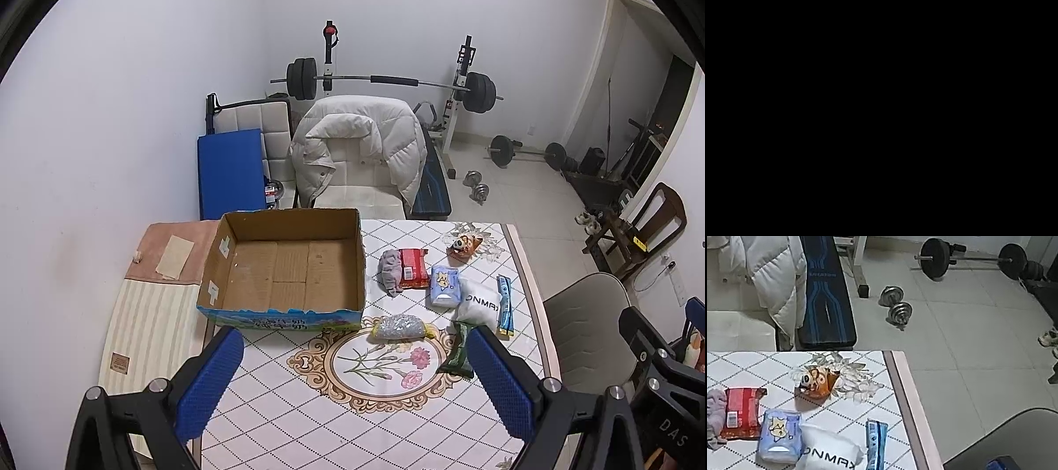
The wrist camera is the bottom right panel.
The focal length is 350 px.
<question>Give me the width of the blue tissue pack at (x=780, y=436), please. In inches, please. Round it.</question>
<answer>Probably around 3 in.</answer>
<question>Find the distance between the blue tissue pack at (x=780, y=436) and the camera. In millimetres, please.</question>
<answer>Somewhere near 629 mm.</answer>
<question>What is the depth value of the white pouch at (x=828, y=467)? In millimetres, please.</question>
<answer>Close to 584 mm.</answer>
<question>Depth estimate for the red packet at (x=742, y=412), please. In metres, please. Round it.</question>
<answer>Roughly 0.65 m.</answer>
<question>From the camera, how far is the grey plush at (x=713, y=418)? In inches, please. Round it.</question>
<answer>The grey plush at (x=713, y=418) sits about 25 in away.</answer>
